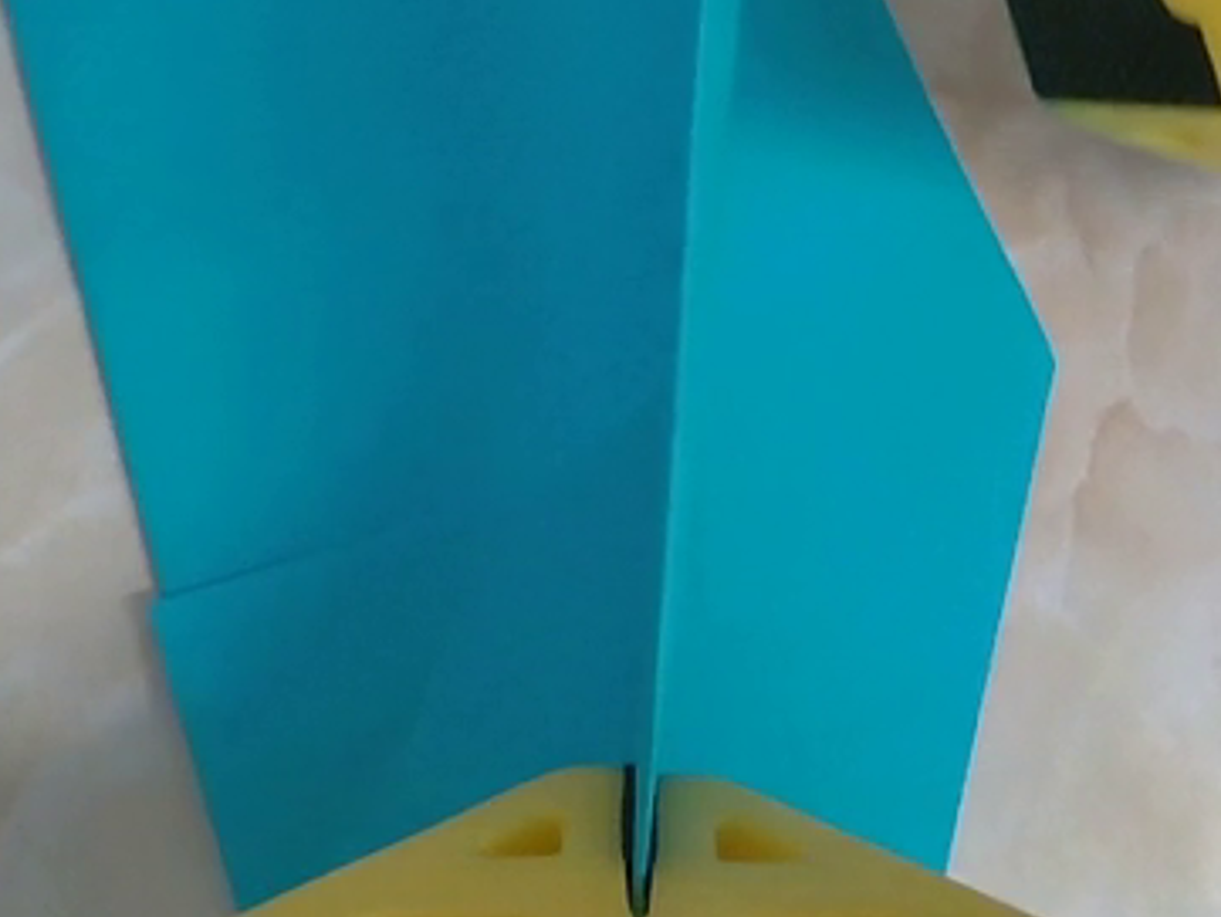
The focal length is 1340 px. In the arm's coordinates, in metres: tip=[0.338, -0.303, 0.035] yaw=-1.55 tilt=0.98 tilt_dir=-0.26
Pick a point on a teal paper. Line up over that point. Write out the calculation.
Teal paper: at (573, 356)
Spot straight below the gripper: (550, 871)
Gap right in the picture ≈ -0.001 m
Gap up in the picture ≈ 0.046 m
Picture right, in the arm's axes = (cos(yaw), sin(yaw)) = (cos(-1.55), sin(-1.55)) = (0.021, -1.000)
Picture up, in the arm's axes = (-sin(yaw), cos(yaw)) = (1.000, 0.021)
Move = gap right * picture right + gap up * picture up = -0.001 * (0.021, -1.000) + 0.046 * (1.000, 0.021) = (0.046, 0.002) m
Goal = tip + move = (0.338, -0.303) + (0.046, 0.002) = (0.384, -0.301) m
Distance to move = sqrt(0.046^2 + 0.002^2) = 0.046 m
Lined up already (within 0.02 m)? 0.046 >= 0.02, so no
